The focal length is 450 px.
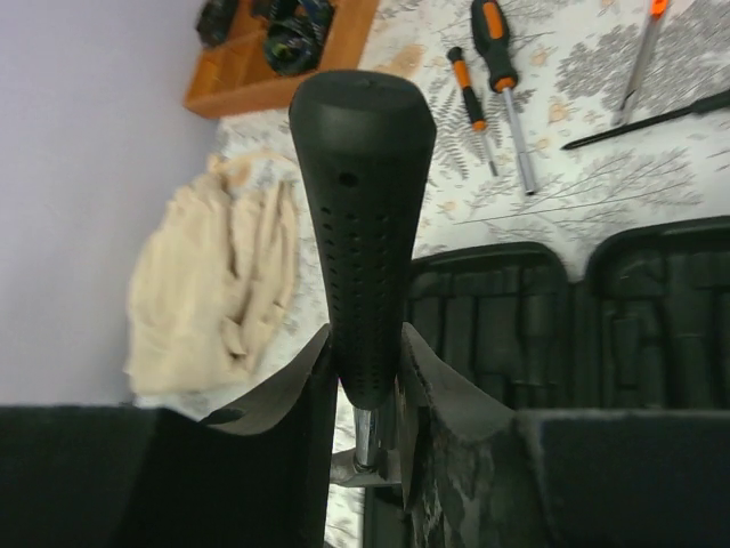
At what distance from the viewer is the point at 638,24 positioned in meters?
0.320

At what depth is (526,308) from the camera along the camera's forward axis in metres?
0.306

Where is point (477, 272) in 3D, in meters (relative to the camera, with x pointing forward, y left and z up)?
(0.340, -0.082, 0.005)

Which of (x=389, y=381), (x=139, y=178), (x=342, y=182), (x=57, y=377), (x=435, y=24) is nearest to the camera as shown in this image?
(x=342, y=182)

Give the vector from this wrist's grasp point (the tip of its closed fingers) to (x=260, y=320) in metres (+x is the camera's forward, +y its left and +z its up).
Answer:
(0.330, 0.116, -0.025)

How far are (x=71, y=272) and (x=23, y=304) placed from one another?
70 mm

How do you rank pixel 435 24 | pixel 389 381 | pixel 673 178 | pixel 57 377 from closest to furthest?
pixel 389 381 → pixel 673 178 → pixel 435 24 → pixel 57 377

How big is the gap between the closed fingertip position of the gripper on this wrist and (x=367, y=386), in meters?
0.026

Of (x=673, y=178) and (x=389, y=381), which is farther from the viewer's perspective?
(x=673, y=178)

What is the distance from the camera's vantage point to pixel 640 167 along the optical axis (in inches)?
11.59

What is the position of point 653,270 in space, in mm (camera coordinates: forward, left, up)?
(269, -172, 6)

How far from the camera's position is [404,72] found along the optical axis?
1.530 ft

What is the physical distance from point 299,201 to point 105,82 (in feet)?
1.229

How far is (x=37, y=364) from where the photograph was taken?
61.2 cm

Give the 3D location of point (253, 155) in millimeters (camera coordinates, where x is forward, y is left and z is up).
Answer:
(617, 160, 171)

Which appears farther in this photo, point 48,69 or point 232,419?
point 48,69

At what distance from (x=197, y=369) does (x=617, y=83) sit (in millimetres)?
493

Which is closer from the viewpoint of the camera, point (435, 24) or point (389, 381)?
point (389, 381)

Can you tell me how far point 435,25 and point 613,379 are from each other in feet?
1.256

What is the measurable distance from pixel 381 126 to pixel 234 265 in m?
0.507

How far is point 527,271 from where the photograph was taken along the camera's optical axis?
0.317m

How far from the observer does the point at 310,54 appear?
0.473 m

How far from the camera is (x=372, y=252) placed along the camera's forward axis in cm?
7.7

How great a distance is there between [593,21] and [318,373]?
377mm

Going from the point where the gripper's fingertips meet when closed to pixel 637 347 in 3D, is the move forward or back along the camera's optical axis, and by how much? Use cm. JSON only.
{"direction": "forward", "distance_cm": 10.3}

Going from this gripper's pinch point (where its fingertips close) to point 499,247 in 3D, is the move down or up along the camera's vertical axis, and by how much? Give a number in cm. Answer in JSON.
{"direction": "up", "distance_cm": 4.1}

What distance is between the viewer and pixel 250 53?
0.603 meters
